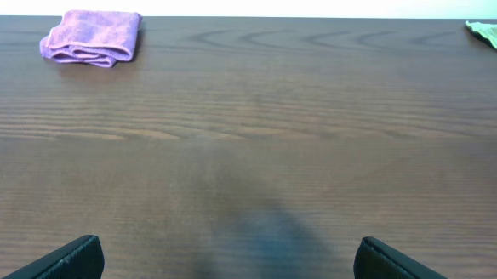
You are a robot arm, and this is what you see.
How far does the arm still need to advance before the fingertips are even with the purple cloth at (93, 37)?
Estimated 0.371 m.

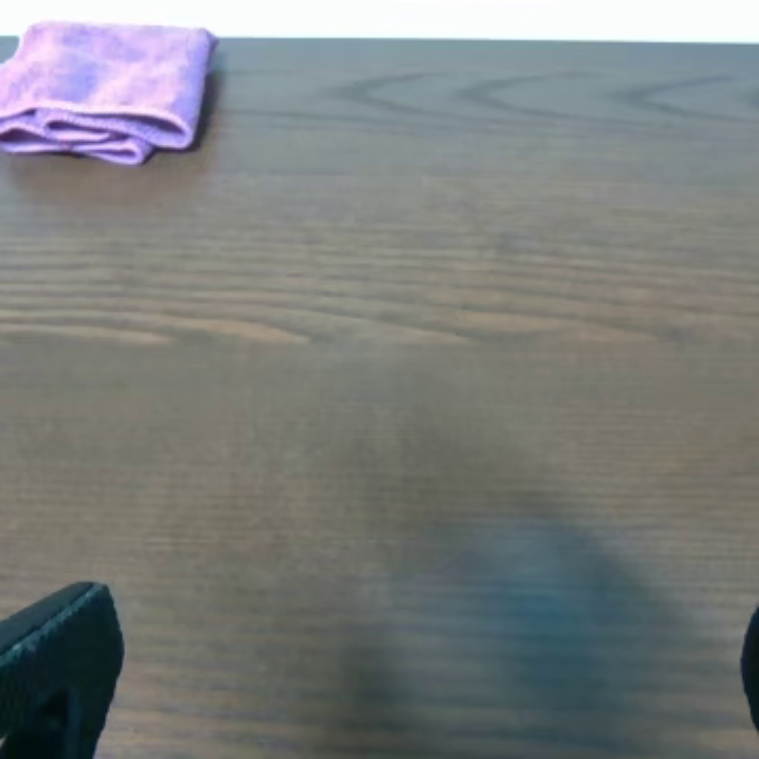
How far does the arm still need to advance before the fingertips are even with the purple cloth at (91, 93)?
Estimated 0.364 m.

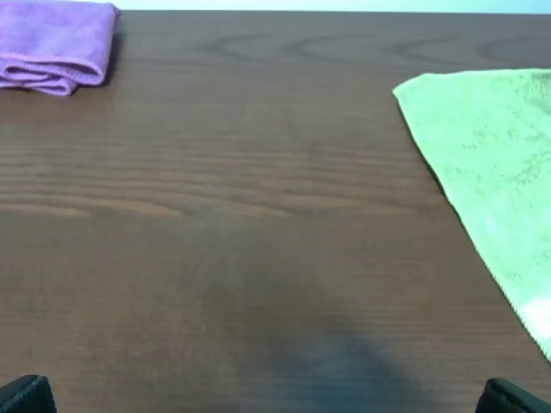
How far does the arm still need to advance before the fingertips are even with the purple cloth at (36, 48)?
Estimated 0.363 m.

